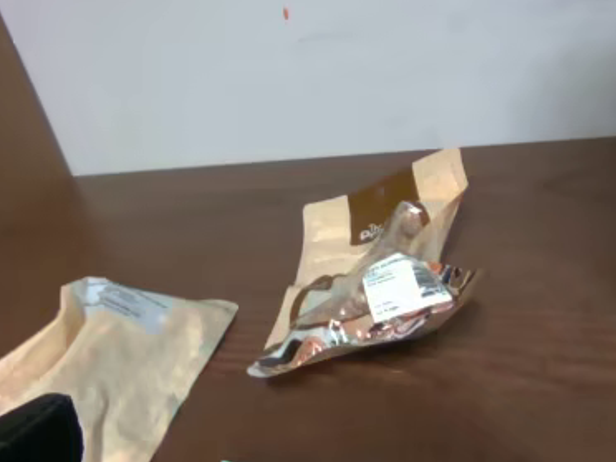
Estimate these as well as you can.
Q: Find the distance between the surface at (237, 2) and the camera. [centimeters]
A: 58.6cm
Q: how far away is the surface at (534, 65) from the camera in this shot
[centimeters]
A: 54.4cm
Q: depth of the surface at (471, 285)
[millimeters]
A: 331mm
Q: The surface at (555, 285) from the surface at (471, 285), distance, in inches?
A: 3.4in
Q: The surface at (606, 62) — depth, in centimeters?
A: 52.6cm
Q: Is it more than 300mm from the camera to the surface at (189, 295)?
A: yep
